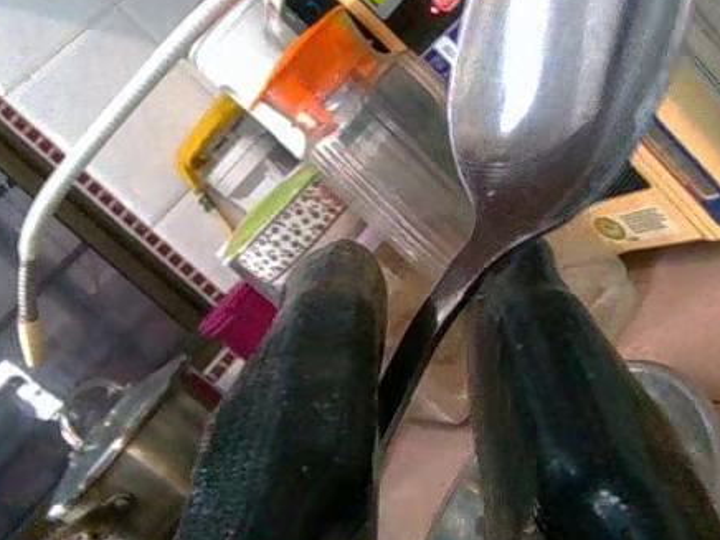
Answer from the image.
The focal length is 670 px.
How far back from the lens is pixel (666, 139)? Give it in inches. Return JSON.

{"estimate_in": 12}

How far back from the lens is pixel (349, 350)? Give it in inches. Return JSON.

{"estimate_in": 3}

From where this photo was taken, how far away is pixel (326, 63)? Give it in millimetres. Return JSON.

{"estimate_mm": 362}

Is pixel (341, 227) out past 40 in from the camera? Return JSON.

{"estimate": false}

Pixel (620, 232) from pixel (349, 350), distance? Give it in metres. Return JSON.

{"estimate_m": 0.36}

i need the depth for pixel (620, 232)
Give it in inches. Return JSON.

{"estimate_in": 15}

